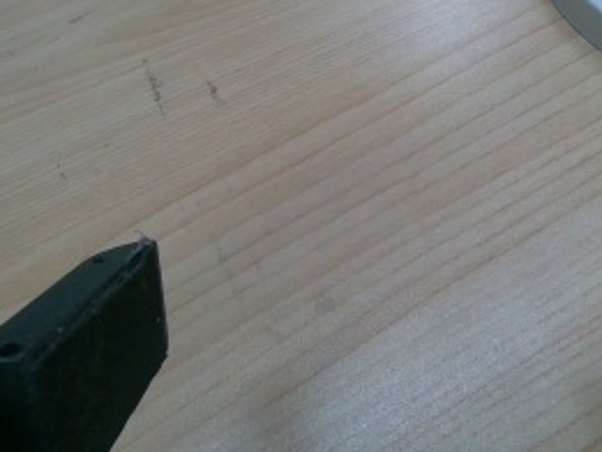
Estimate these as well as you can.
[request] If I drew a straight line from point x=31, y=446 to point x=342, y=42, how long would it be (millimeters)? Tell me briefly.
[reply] ~167 mm
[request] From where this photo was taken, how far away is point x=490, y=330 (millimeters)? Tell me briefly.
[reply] Somewhere near 120 mm.
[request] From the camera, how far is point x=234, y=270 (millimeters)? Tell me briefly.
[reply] About 146 mm from the camera.
